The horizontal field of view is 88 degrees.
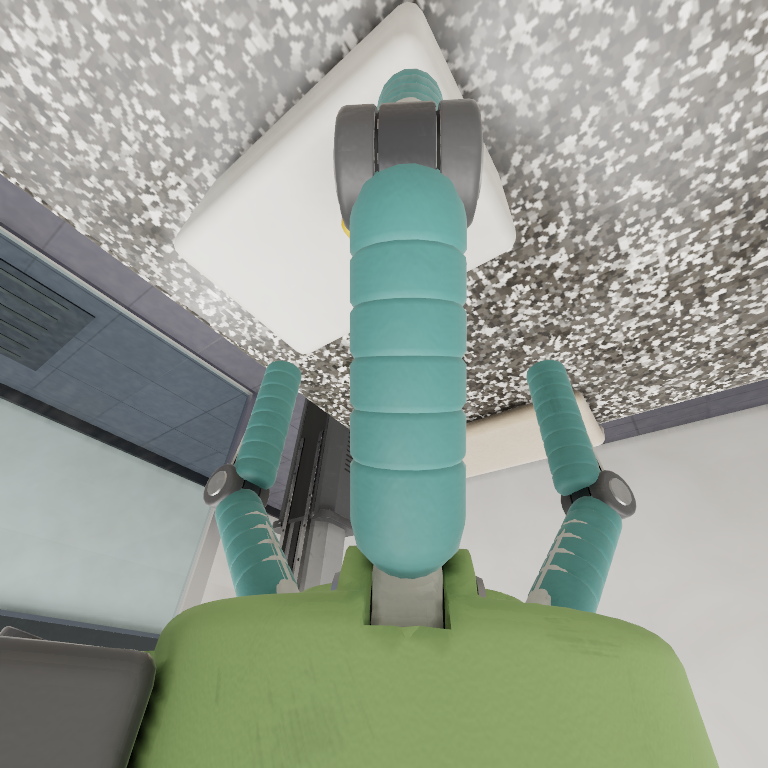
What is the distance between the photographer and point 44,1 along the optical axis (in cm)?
18.5

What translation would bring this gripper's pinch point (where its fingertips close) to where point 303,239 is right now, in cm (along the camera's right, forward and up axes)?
(-4.8, 6.1, 4.6)

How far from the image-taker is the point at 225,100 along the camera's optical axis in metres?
0.21

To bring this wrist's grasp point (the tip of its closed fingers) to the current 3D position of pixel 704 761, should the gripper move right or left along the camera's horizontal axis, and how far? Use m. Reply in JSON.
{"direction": "right", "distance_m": 0.024}

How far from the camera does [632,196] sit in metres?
0.24

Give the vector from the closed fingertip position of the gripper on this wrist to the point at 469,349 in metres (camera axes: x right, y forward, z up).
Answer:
(0.067, 0.220, 0.007)

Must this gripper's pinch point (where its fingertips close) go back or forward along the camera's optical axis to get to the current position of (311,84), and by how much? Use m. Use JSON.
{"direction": "forward", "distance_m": 0.075}

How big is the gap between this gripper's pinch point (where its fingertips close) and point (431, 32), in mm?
142

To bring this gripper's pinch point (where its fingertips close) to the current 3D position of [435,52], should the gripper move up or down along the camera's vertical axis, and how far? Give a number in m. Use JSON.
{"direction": "up", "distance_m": 0.110}

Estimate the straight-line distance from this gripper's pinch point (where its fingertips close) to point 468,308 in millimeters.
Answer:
196

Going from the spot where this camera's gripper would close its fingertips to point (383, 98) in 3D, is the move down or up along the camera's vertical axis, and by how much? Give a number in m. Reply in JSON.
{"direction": "up", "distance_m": 0.029}

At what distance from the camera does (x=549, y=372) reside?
139mm

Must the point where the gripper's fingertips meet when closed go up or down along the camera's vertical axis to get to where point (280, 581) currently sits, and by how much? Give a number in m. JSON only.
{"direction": "down", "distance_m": 0.071}

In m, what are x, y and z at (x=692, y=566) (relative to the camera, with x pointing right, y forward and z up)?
(1.280, 1.634, -0.757)

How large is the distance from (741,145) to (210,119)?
29.4cm

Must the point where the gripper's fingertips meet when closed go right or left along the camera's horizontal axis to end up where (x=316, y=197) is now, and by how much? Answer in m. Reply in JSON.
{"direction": "left", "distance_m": 0.039}

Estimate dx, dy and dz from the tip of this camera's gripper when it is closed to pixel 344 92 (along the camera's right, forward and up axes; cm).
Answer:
(-2.4, 1.6, 8.4)

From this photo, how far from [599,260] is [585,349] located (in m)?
0.09

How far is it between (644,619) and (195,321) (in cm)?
220.0

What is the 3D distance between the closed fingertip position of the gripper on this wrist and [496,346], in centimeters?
23.3
